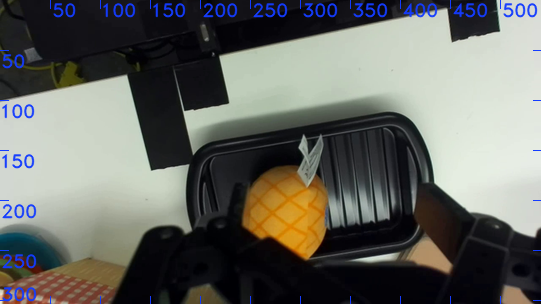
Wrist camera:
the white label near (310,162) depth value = 11 inches
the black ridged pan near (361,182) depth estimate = 14 inches
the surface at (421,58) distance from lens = 13 inches
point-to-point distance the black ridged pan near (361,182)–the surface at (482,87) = 6 inches
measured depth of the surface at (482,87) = 13 inches
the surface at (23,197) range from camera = 14 inches
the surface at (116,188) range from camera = 14 inches
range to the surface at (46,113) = 13 inches
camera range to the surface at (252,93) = 13 inches
